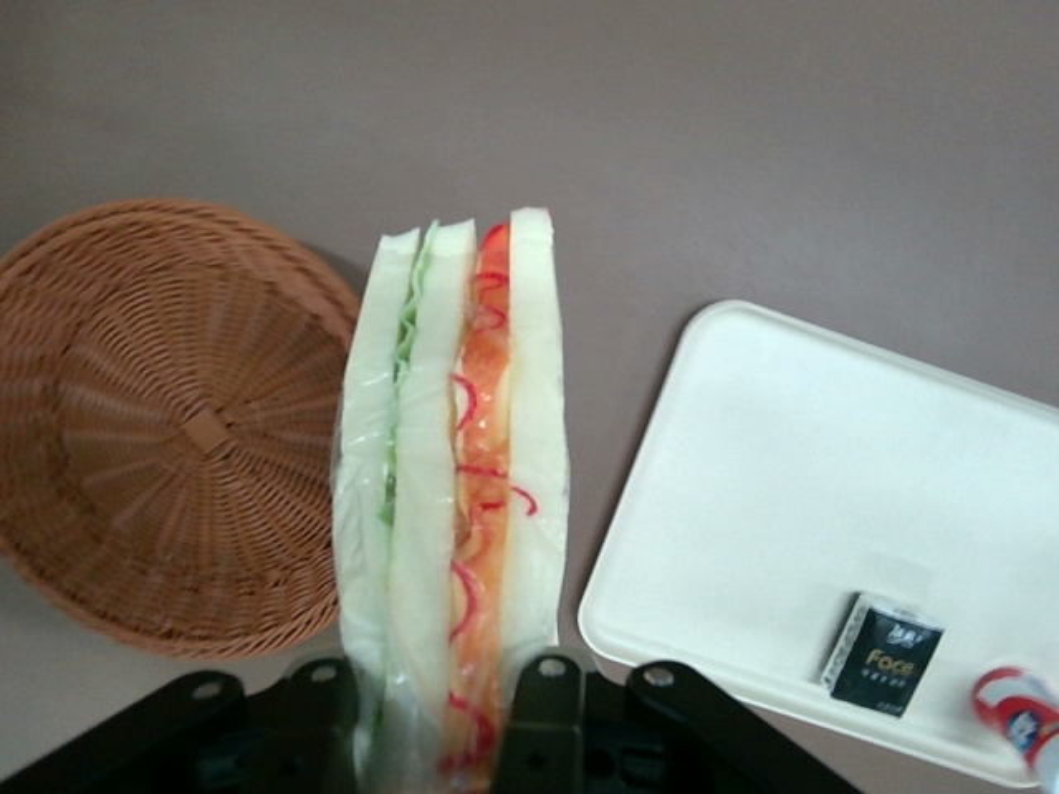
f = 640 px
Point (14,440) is 0.033 m above the table.
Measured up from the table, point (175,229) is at 0.050 m.
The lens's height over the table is 0.426 m.
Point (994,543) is 0.000 m above the table.
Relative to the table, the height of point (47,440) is 0.019 m.
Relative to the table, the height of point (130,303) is 0.017 m.
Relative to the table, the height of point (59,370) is 0.017 m.
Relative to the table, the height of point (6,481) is 0.042 m.
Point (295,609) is 0.041 m above the table.
